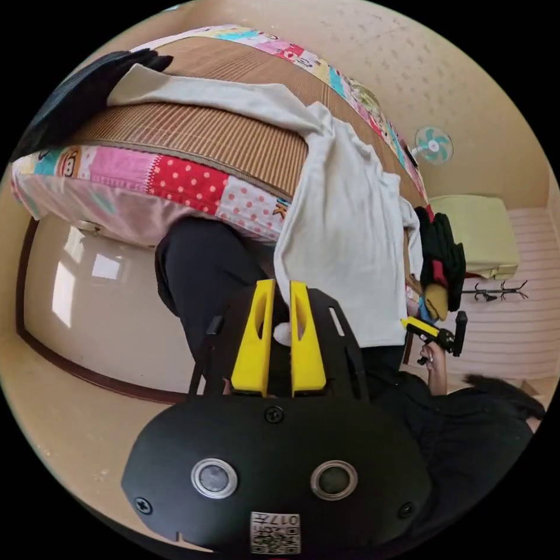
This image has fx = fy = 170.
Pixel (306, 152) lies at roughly 0.304 m from the camera.
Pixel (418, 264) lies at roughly 0.599 m from the camera.
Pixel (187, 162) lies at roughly 0.187 m from the camera.
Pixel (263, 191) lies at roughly 0.246 m from the camera.
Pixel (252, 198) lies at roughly 0.244 m from the camera.
